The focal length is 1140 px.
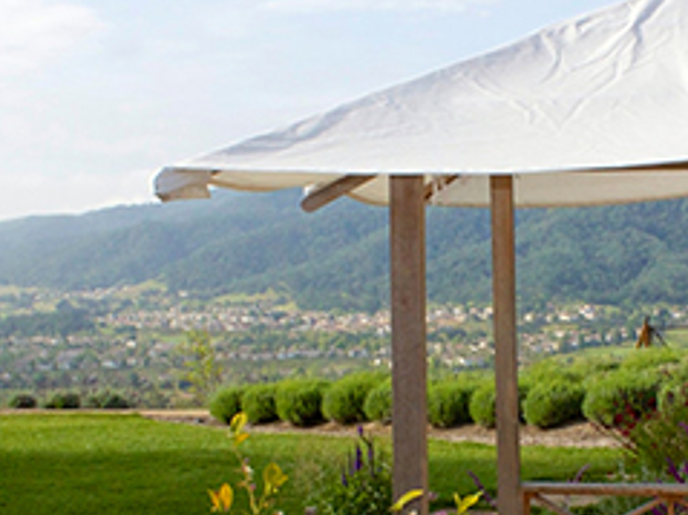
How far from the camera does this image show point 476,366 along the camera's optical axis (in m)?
15.9

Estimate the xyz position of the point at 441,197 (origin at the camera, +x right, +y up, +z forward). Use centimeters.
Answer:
(45, 28, 529)

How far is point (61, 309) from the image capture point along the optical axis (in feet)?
178

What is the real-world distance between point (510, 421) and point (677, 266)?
32721 mm

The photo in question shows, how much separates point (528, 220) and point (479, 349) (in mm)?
30533

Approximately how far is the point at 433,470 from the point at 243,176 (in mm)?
5797

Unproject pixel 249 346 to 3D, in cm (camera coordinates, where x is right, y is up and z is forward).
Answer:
(-213, -207, 2673)

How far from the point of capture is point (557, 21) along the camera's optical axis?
13.5 feet

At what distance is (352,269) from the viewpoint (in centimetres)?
4857

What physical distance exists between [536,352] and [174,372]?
621 centimetres

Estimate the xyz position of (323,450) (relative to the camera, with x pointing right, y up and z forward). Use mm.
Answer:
(-118, -1155, 6847)

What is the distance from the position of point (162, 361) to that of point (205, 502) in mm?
16933

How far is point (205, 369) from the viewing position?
1817 cm

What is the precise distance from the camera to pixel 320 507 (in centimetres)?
595

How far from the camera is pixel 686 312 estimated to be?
31608mm

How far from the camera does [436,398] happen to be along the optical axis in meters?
13.3

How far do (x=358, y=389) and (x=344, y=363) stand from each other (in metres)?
4.18

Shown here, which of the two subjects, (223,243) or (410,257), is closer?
(410,257)

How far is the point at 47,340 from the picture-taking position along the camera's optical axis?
43.0 meters
